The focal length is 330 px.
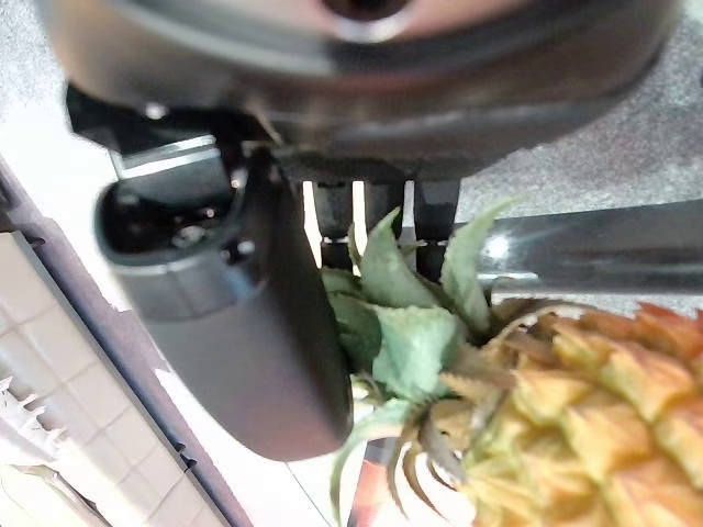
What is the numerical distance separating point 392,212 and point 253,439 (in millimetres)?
83

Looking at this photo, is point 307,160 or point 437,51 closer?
point 437,51

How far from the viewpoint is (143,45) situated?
43mm

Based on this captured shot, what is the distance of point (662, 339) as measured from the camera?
79 mm

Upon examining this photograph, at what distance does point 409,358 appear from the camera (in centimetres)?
9.5

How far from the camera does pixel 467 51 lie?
0.145 feet

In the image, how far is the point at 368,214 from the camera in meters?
0.12

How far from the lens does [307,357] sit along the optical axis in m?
0.07

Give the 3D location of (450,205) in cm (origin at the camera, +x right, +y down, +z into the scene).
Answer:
(3.6, -2.4, 11.5)

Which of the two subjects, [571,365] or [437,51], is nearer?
[437,51]

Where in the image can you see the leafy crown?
(409, 328)

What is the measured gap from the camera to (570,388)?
0.08m

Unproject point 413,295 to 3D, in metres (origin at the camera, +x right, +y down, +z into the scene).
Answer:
(0.020, 0.007, 0.101)

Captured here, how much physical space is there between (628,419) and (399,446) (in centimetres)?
5.8

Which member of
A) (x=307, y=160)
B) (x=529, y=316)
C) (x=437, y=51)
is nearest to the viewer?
(x=437, y=51)

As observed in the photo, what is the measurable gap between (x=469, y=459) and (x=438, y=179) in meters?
0.07

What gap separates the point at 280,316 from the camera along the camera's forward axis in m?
0.06

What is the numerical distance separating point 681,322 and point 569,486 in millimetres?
49
